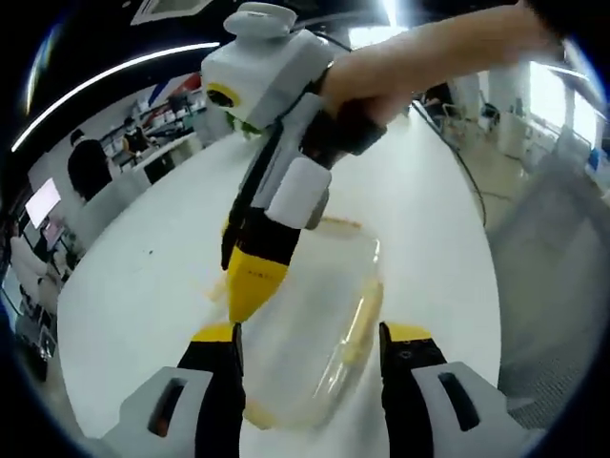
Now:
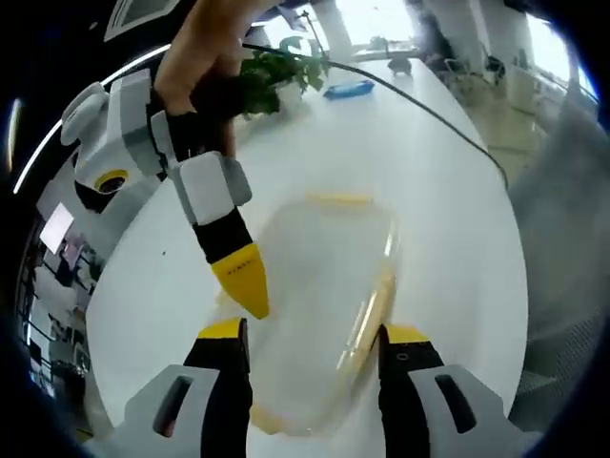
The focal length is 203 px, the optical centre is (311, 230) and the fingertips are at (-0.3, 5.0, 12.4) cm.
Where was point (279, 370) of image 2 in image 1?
[269, 369]
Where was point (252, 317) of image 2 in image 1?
[244, 320]
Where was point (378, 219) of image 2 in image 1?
[365, 243]
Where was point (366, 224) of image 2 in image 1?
[354, 245]
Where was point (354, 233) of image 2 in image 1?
[343, 252]
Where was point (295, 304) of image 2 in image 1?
[287, 310]
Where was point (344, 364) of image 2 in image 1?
[334, 363]
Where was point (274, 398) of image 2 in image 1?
[262, 396]
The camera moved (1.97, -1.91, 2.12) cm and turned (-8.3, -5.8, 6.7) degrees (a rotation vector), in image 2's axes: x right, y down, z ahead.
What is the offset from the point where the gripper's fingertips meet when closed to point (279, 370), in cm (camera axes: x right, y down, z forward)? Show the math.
In image 1: (269, 369)
Lens distortion: large, but it has little effect on this depth
Without the rotation = (269, 369) rotated by (8.3, 5.8, -6.7) degrees = (306, 331)
Parallax in y = 331 - 370 = -39 px
Pixels from centre = 331 - 230 = 101 px
Depth = (focal length * move down - pixels from centre * move ahead) / parallax = (203 * (-1.91) - 101 * 2.12) / (-39) = (-387.73 - 214.12) / (-39) = -601.85 / (-39) = 15.4 cm
Right of the camera: about -2.9 cm
Down from the camera: about 13.0 cm
From the fingertips = (right, down, depth) - fingertips = (-2.9, 13.0, 15.4) - (-0.3, 5.0, 12.4) = (-2.6, 8.0, 3.0) cm
Between the fingers? no
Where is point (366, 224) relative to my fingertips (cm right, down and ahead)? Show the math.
In image 1: (354, 245)
Lens distortion: small
Without the rotation = (354, 245) rotated by (8.3, 5.8, -6.7) degrees = (376, 209)
Parallax in y = 209 - 224 = -15 px
Pixels from centre = 209 - 230 = -21 px
Depth = (focal length * move down - pixels from centre * move ahead) / parallax = (203 * (-1.91) - (-21) * 2.12) / (-15) = (-387.73 - (-44.52)) / (-15) = -343.21 / (-15) = 22.9 cm
Right of the camera: about 6.4 cm
Down from the camera: about -0.6 cm
From the fingertips = (right, down, depth) - fingertips = (6.4, -0.6, 22.9) - (-0.3, 5.0, 12.4) = (6.7, -5.6, 10.5) cm
Between the fingers? no
